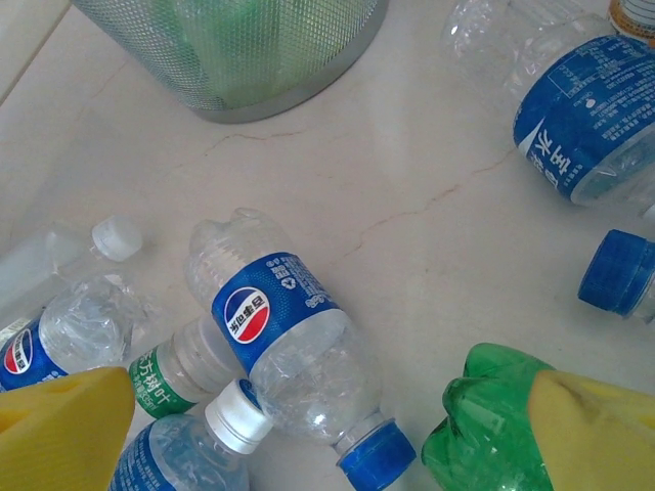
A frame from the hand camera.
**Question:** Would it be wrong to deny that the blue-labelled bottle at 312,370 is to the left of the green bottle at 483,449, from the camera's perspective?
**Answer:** yes

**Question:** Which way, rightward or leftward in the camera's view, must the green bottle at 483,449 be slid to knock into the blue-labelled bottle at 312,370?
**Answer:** leftward

